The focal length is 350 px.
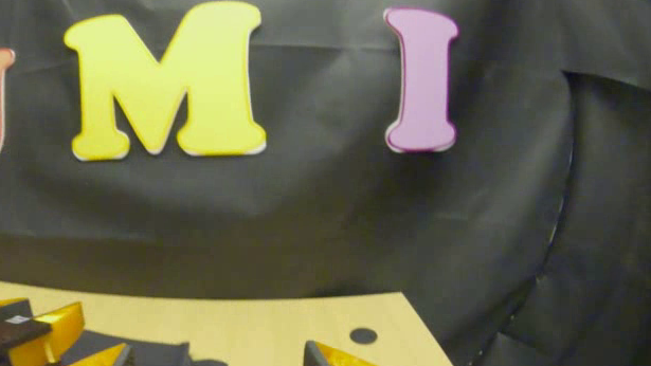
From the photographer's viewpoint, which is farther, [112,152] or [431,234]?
[431,234]

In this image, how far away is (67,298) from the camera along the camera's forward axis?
49.9 cm

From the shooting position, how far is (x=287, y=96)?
525mm

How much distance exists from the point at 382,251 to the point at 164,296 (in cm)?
44.9

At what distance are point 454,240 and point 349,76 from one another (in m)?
0.437

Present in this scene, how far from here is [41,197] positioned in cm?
44.3

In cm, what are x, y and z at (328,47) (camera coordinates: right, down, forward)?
(2.0, -24.9, 51.7)

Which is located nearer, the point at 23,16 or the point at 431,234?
the point at 23,16

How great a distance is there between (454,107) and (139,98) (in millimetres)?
551

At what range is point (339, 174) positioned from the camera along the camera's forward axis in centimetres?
58.2

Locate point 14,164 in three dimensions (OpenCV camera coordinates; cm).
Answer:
(-53.8, -5.5, 41.1)

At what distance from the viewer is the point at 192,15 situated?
0.443 meters

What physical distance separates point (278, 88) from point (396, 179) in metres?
0.271

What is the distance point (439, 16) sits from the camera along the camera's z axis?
0.543m

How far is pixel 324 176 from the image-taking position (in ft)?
1.890

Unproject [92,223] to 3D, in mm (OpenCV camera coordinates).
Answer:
(-407, 78, 490)

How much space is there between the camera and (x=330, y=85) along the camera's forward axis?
53.6 centimetres

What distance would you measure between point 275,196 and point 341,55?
29.1 centimetres

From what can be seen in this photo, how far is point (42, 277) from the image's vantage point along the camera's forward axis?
48.3 cm

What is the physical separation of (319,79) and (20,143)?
53.2cm
